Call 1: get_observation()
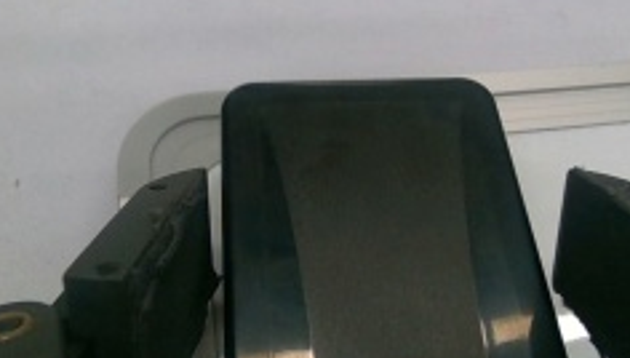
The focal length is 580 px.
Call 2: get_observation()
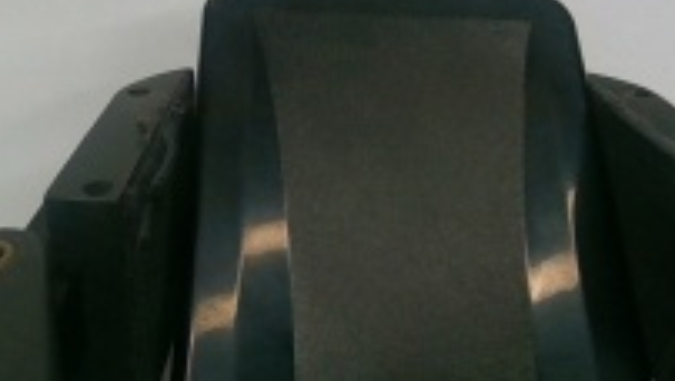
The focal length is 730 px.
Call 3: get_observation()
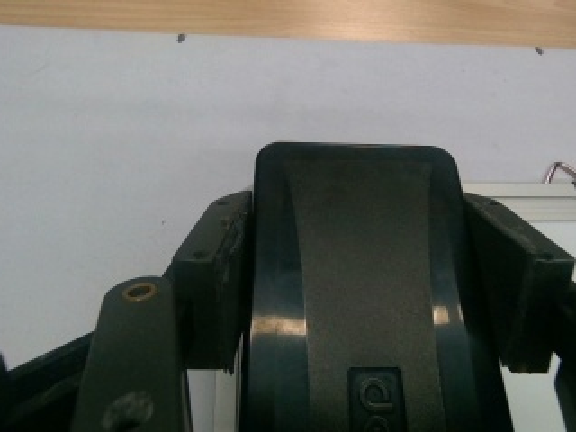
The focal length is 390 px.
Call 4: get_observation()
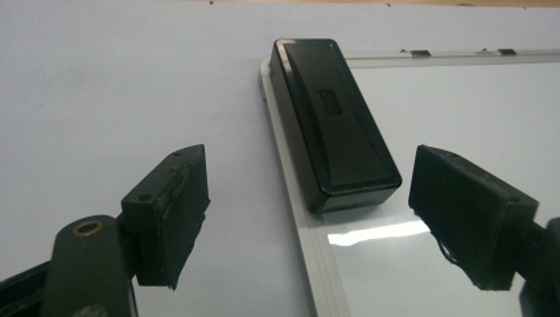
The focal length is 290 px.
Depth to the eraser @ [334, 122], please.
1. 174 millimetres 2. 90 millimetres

1.

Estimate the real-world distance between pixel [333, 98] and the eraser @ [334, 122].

20 millimetres

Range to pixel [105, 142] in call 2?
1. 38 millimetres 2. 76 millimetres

2.

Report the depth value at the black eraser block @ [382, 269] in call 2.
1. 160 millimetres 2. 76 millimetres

2.

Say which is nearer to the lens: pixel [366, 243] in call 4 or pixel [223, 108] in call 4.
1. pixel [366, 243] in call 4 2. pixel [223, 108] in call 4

1.

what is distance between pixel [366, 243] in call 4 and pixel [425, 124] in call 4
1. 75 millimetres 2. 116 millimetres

2.

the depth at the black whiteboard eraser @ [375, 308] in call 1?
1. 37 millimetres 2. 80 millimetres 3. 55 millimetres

2.

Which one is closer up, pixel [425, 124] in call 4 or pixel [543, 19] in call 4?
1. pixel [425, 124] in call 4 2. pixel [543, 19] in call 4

1.

